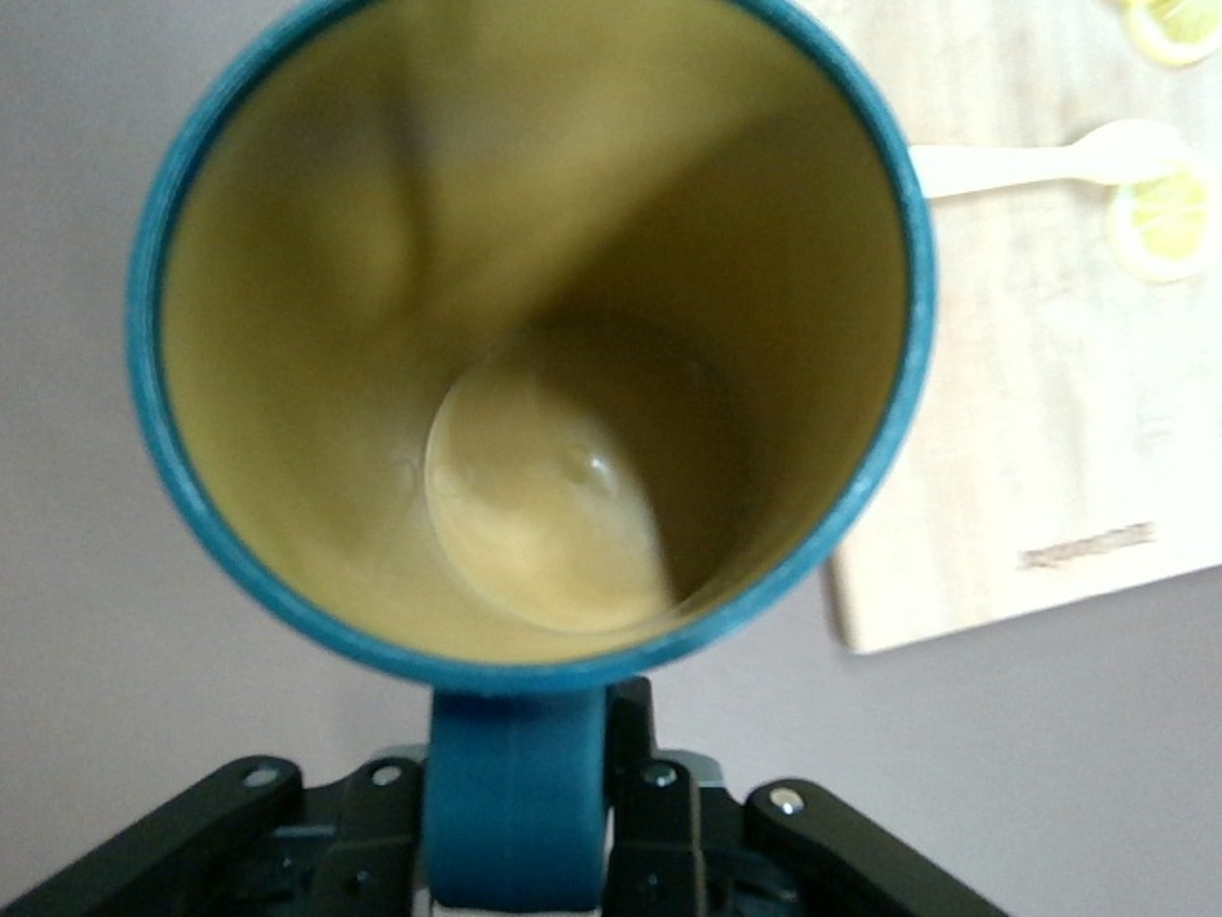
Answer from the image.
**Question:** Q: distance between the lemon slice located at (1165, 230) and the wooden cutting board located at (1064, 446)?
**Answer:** Approximately 11.1 centimeters

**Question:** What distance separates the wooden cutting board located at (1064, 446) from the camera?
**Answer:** Approximately 33.4 centimeters

